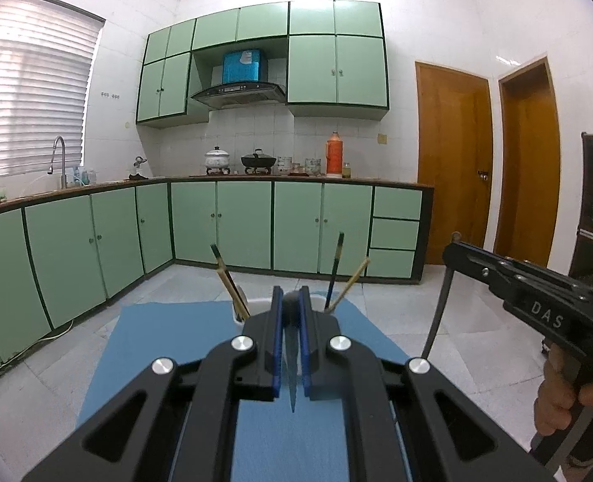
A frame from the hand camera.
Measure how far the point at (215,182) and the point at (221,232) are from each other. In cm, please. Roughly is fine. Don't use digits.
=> forty-one centimetres
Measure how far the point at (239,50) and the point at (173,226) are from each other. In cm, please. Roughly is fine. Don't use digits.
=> one hundred seventy-five centimetres
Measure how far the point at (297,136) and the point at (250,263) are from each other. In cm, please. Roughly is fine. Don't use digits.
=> one hundred twenty-three centimetres
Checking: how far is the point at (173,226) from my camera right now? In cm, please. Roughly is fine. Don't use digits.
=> two hundred ten centimetres
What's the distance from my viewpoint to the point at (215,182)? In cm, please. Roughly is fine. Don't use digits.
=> one hundred ninety-three centimetres
